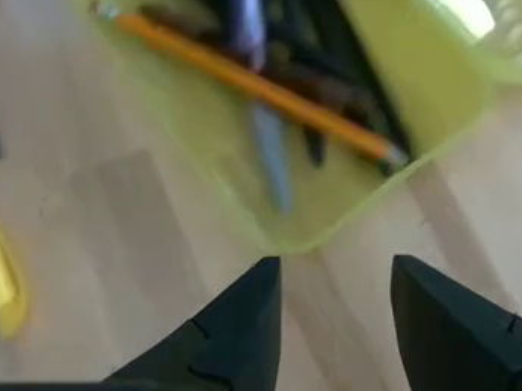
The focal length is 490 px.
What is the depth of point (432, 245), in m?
0.244
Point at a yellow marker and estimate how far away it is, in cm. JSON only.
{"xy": [6, 296], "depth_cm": 21.6}
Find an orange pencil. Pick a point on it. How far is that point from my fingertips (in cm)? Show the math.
Where the fingertips would meet: pixel (350, 285), depth: about 10.9 cm
Orange pencil: pixel (163, 40), depth: about 25.6 cm
Forward = object depth - fingertip depth = 25.6 - 10.9 = 14.7 cm
Right of the fingertips: about -8.3 cm
Down from the fingertips: about -10.3 cm
Straight-line distance = sqrt(forward^2 + right^2 + down^2) = sqrt(14.7^2 + (-8.3)^2 + (-10.3)^2) = 19.8 cm
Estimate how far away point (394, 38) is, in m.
0.275
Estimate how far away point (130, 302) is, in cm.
22.8
